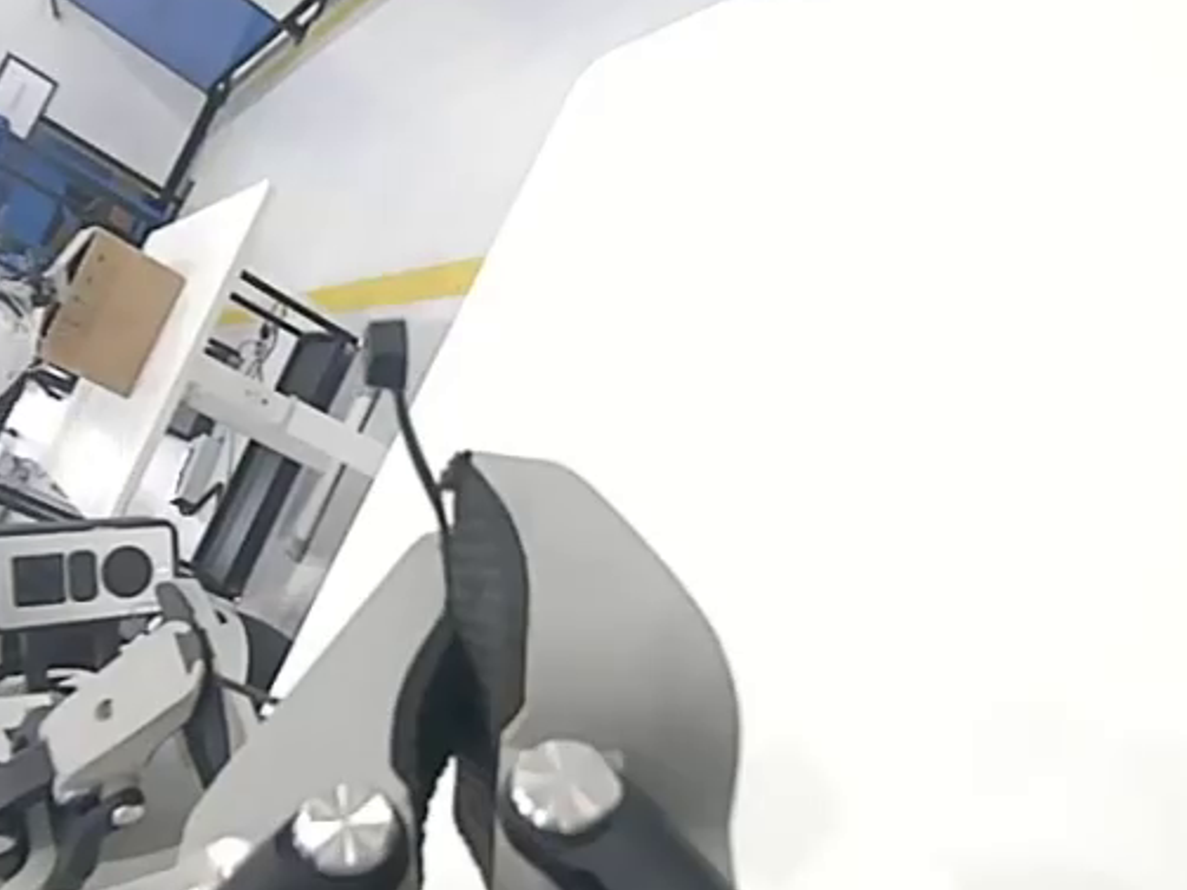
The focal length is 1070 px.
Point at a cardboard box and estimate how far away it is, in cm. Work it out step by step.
Location: (121, 298)
Edges: (74, 371), (135, 248)
Apparent span = sqrt((135 - 74)^2 + (371 - 248)^2) = 137 px
True span: about 22.1 cm
Distance = focal length * true span / apparent span = 1070 * 22.1 / 137 = 172.6 cm
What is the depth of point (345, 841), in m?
0.09
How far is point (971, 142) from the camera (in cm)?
41.4
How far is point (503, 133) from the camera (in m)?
2.45
